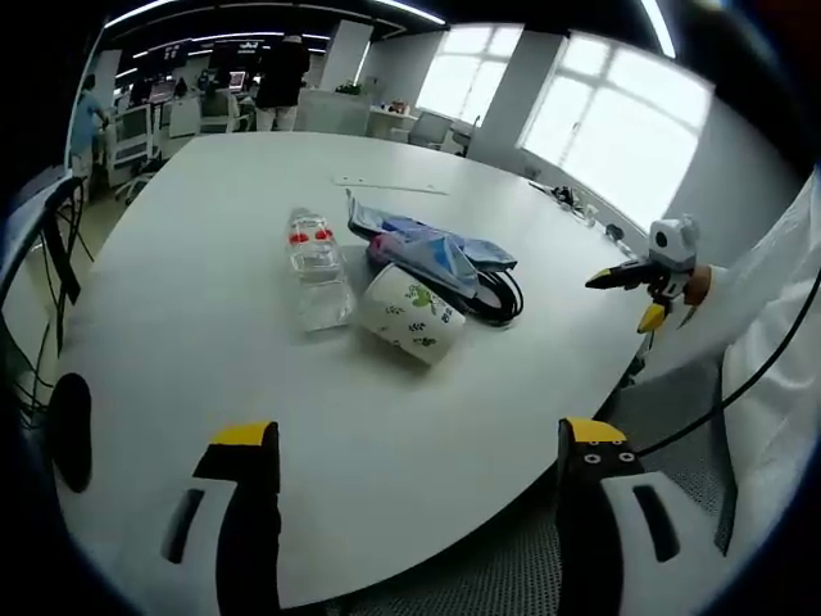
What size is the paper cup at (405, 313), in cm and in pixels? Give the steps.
Actual size: about 8.0 cm
Opposite edges: (368, 289), (452, 343)
Size in the image = sqrt((452 - 368)^2 + (343 - 289)^2) = 100 px
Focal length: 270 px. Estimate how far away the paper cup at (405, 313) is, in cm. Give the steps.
Depth = focal length * actual size / size in the image = 270 * 8.0 / 100 = 21.6 cm
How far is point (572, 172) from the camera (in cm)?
209.7
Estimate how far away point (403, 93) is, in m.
3.92
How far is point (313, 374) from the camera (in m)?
0.20
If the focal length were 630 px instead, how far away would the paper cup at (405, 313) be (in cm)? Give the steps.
Depth = focal length * actual size / size in the image = 630 * 8.0 / 100 = 50.4 cm
